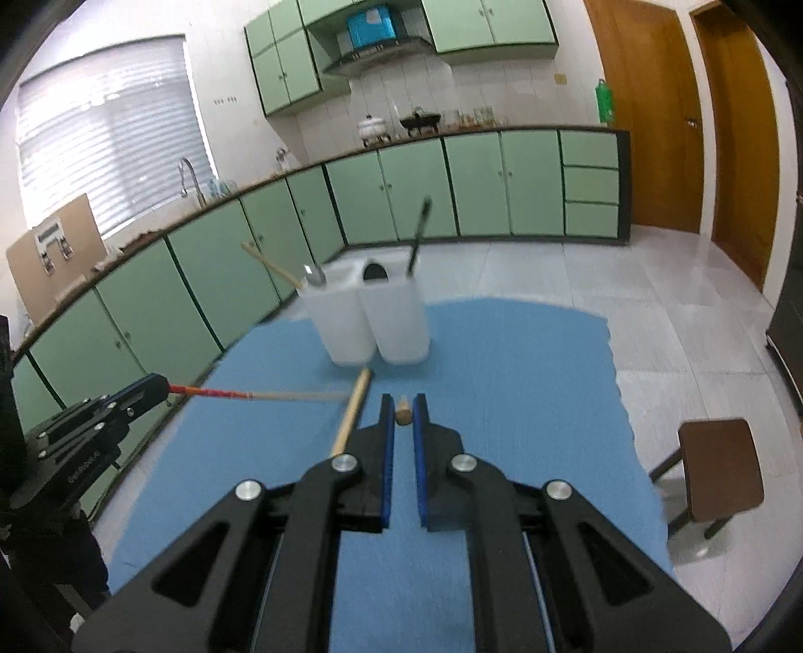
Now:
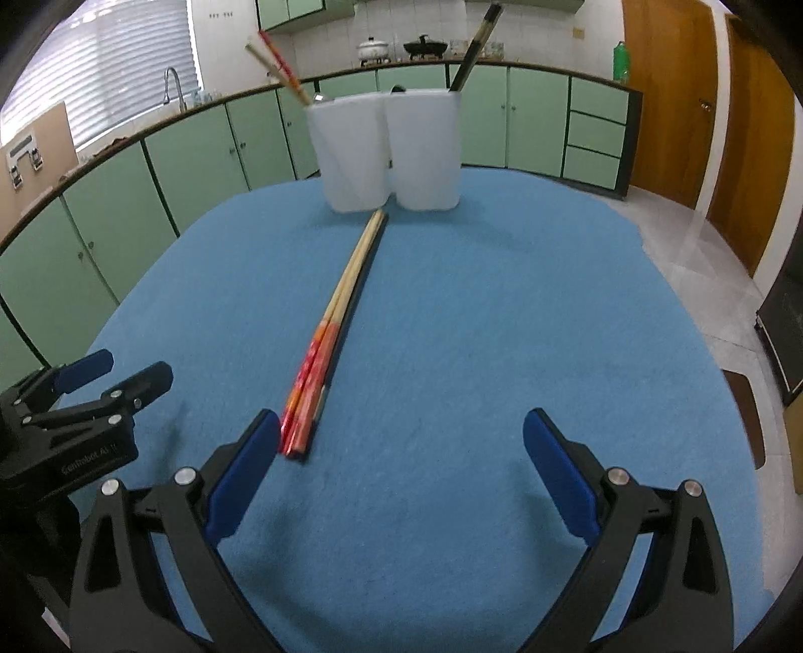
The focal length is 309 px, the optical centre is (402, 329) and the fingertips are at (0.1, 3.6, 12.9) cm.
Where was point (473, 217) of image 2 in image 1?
[439, 367]
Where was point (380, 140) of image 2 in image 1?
[360, 316]
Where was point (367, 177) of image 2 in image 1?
[355, 341]
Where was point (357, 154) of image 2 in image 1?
[344, 327]
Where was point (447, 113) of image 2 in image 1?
[403, 298]
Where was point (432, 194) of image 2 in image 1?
[405, 352]
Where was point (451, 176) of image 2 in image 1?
[417, 335]
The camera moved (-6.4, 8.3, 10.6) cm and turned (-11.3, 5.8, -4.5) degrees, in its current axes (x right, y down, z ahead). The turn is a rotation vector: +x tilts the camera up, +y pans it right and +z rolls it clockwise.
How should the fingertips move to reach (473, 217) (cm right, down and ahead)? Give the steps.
In image 1: (439, 367)
Lens distortion: too large to triangulate
Depth ≈ 27.9 cm
Right of the camera ≈ 6.8 cm
Down from the camera ≈ -10.8 cm
From the fingertips = (right, down, depth) - fingertips = (6.8, -10.8, 27.9) - (0.1, 3.6, 12.9) = (6.7, -14.4, 15.0) cm
Between the fingers? no
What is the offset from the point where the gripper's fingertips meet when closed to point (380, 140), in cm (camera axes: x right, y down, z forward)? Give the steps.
In image 1: (360, 316)
Lens distortion: too large to triangulate
Depth ≈ 25.3 cm
Right of the camera ≈ -2.1 cm
Down from the camera ≈ -17.9 cm
From the fingertips = (right, down, depth) - fingertips = (-2.1, -17.9, 25.3) - (0.1, 3.6, 12.9) = (-2.2, -21.5, 12.4) cm
Between the fingers? no
